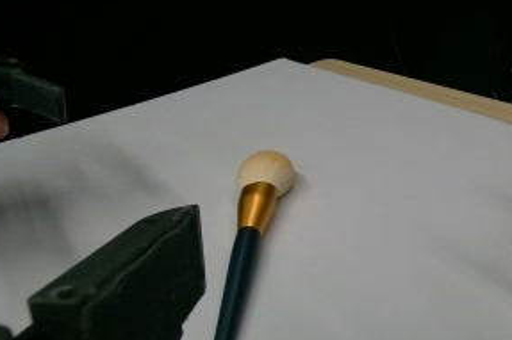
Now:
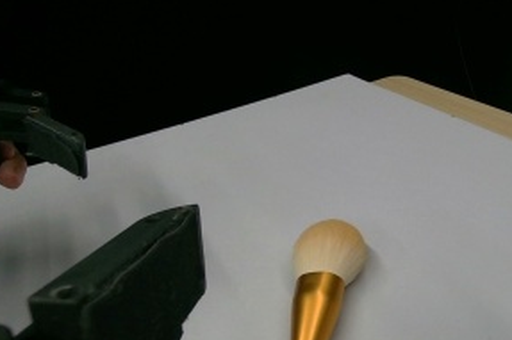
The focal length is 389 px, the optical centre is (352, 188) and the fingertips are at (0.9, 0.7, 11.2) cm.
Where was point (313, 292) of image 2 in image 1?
[252, 194]
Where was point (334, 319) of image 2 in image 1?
[270, 212]
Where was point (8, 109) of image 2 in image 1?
out of view
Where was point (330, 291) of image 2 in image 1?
[266, 193]
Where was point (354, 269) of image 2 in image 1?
[283, 181]
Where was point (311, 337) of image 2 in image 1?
[252, 219]
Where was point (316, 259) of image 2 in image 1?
[254, 174]
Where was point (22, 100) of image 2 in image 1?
[2, 64]
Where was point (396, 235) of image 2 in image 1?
[320, 164]
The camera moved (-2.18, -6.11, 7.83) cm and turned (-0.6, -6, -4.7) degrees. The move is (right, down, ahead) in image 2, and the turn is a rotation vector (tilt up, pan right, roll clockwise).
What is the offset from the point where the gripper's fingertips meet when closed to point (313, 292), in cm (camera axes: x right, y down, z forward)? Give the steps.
Same point in image 1: (252, 194)
Lens distortion: small
With the camera's turn undone = (252, 194) rotated by (0.6, 6, 4.7) degrees = (294, 183)
Shift in y = 183 - 292 = -109 px
Pixels from centre = 183 - 188 = -5 px
Depth = (focal length · move down - pixels from centre · move ahead) / shift = (389 · (-6.11) - (-5) · 7.83) / (-109) = (-2376.79 - (-39.15)) / (-109) = -2337.64 / (-109) = 21.4 cm
Right of the camera = (x - centre x) · depth / focal length = (313 - 352) · 21.4 / 389 = -2.1 cm
Down from the camera = (y - centre y) · depth / focal length = (292 - 188) · 21.4 / 389 = 5.7 cm
From the fingertips = (right, down, depth) - fingertips = (-2.1, 5.7, 21.4) - (0.9, 0.7, 11.2) = (-3.0, 5.0, 10.2) cm
Between the fingers? no
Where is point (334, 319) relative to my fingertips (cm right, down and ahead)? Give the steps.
Same point in image 1: (270, 212)
Lens distortion: small
With the camera's turn undone = (270, 212) rotated by (0.6, 6, 4.7) degrees = (310, 203)
Shift in y = 203 - 319 = -116 px
Pixels from centre = 203 - 188 = 15 px
Depth = (focal length · move down - pixels from centre · move ahead) / shift = (389 · (-6.11) - 15 · 7.83) / (-116) = (-2376.79 - 117.45) / (-116) = -2494.24 / (-116) = 21.5 cm
Right of the camera = (x - centre x) · depth / focal length = (334 - 352) · 21.5 / 389 = -1.0 cm
Down from the camera = (y - centre y) · depth / focal length = (319 - 188) · 21.5 / 389 = 7.2 cm
From the fingertips = (right, down, depth) - fingertips = (-1.0, 7.2, 21.5) - (0.9, 0.7, 11.2) = (-1.9, 6.5, 10.3) cm
Between the fingers? no
